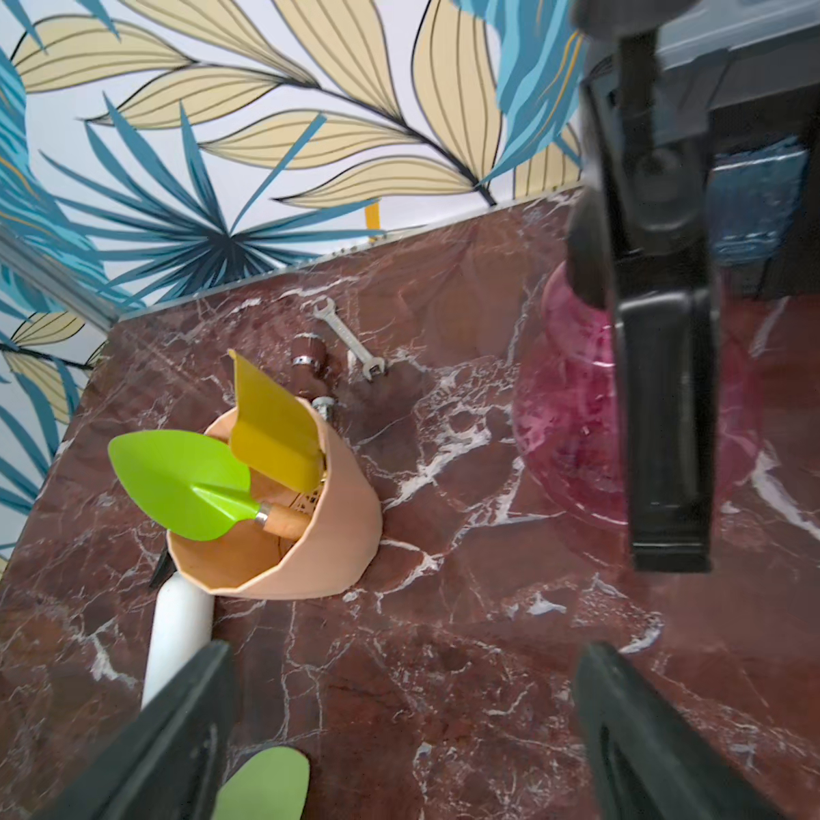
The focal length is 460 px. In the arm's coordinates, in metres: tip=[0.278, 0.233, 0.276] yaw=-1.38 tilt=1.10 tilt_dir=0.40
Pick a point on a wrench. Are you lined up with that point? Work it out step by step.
Wrench: pixel (350, 339)
Spot straight below the gripper: (562, 715)
Gap right in the picture ≈ -0.169 m
Gap up in the picture ≈ 0.335 m
Picture right, in the arm's axes = (cos(yaw), sin(yaw)) = (cos(-1.38), sin(-1.38)) = (0.190, -0.982)
Picture up, in the arm's axes = (-sin(yaw), cos(yaw)) = (0.982, 0.190)
Move = gap right · picture right + gap up · picture up = -0.169 · (0.190, -0.982) + 0.335 · (0.982, 0.190) = (0.297, 0.230) m
Goal = tip + move = (0.278, 0.233) + (0.297, 0.230) = (0.575, 0.463) m
Length of the move = √(0.297² + 0.230²) = 0.376 m
Lined up (within 0.02 m)? 0.376 ≥ 0.02, so no
